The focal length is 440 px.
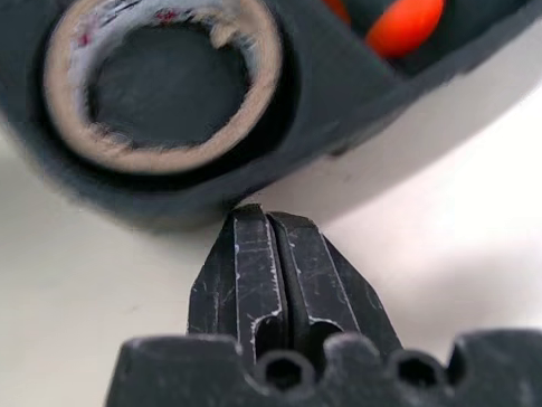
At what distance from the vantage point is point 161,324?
104 mm

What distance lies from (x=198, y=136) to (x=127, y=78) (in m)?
0.02

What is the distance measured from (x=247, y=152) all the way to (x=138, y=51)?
3.7 cm

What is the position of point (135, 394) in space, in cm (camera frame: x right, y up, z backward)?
(-1.4, -2.0, -4.5)

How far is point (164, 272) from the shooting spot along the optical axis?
10.8cm

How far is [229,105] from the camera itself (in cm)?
10.1

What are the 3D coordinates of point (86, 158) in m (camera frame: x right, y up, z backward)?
(-0.040, 0.010, -0.093)

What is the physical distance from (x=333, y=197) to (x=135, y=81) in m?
0.06

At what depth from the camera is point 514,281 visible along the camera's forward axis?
0.11 metres

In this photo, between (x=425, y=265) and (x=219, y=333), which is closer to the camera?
(x=219, y=333)

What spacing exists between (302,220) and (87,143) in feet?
0.15

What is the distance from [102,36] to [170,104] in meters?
0.02

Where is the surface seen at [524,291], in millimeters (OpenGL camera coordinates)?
(62, -21, -112)

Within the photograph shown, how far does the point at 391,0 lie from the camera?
109 millimetres

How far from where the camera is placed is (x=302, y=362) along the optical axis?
5.5 cm

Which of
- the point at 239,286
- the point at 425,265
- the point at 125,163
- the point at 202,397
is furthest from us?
the point at 425,265

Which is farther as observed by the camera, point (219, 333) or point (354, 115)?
point (354, 115)

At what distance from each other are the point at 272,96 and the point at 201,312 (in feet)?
0.17

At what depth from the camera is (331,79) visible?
10.1 centimetres

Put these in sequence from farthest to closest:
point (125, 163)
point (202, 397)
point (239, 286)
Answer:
point (125, 163), point (239, 286), point (202, 397)

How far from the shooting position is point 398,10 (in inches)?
4.31

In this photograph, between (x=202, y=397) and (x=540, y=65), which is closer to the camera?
(x=202, y=397)

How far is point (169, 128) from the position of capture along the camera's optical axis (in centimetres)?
9.8
